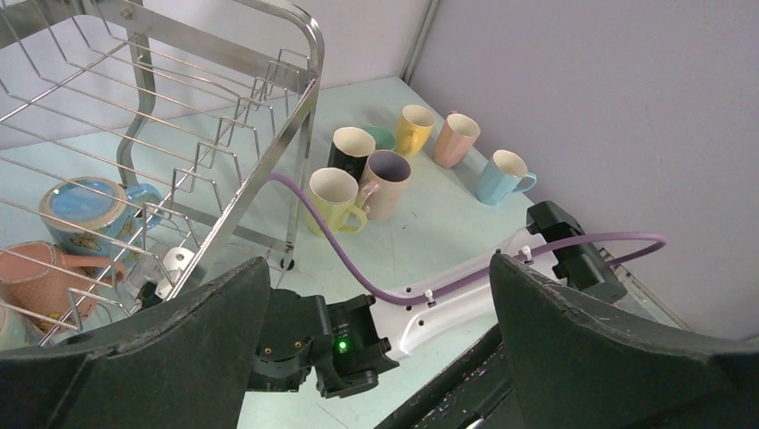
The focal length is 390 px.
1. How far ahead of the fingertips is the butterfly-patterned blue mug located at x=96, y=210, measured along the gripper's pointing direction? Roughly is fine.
Roughly 21 cm ahead of the tips.
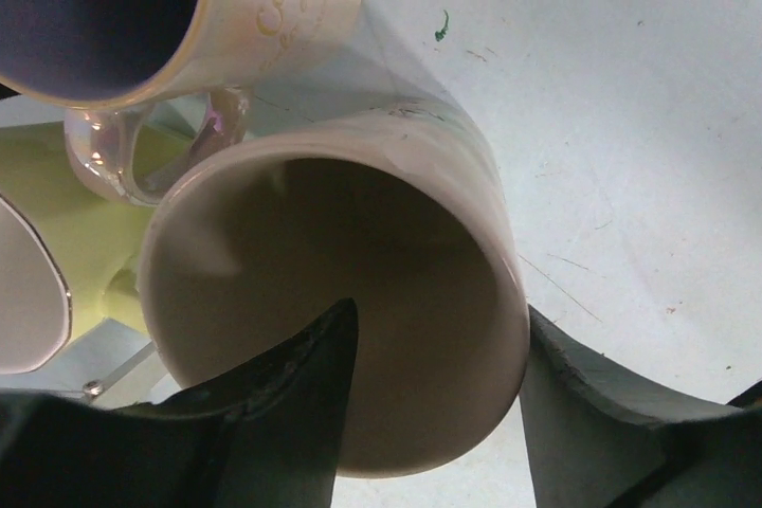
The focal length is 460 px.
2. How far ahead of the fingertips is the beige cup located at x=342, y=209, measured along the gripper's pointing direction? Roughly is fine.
Roughly 6 cm ahead of the tips.
